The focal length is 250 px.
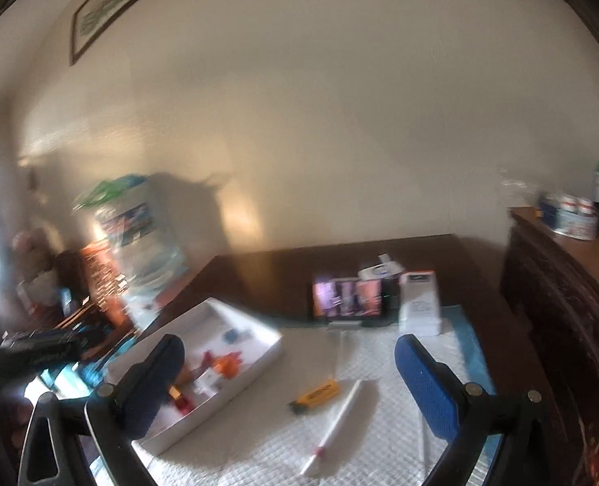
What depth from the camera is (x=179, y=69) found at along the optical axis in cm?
69.7

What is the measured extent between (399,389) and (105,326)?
65.33 inches

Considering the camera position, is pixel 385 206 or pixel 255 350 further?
pixel 385 206

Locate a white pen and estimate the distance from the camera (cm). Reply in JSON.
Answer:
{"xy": [337, 426], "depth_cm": 25.7}

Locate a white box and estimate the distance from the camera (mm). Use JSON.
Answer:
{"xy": [419, 307], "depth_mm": 385}

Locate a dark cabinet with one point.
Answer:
[558, 312]

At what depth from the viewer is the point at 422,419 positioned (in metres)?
0.236

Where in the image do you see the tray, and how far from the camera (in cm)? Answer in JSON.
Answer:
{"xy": [267, 353], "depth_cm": 37.0}

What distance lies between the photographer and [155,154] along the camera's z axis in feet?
2.822

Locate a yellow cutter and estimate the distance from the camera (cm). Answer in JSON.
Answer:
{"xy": [316, 394], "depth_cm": 30.7}

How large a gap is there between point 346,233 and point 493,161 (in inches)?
21.93

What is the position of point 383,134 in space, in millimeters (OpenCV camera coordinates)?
(247, -319, 665)

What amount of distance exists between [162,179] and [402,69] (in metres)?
0.945

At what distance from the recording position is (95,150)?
0.919 metres

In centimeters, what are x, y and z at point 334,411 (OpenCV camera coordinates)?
(4.9, 22.5, 28.4)

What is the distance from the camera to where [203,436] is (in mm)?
263

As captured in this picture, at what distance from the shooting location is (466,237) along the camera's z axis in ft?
2.335

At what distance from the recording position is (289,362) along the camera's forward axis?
15.26 inches

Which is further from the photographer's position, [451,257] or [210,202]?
[210,202]

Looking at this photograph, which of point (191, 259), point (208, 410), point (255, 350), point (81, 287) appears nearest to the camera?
point (208, 410)

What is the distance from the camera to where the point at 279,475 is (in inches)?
7.99

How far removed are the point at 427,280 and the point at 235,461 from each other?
1.479 ft
